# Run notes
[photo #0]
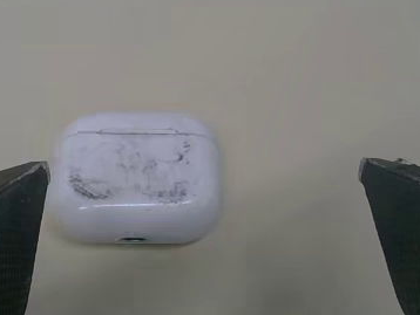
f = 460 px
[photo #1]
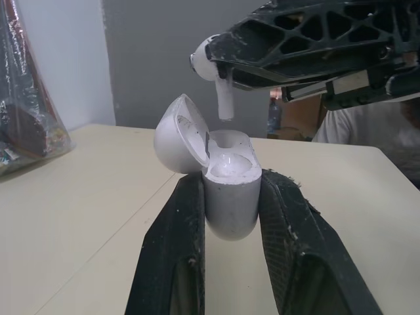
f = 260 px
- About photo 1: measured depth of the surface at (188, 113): 9.7 centimeters
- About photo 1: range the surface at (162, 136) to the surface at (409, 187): 46.2 centimeters
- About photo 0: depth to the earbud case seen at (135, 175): 13.4 centimeters
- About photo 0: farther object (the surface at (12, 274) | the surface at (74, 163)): the surface at (74, 163)
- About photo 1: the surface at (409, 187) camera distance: 40.4 centimeters
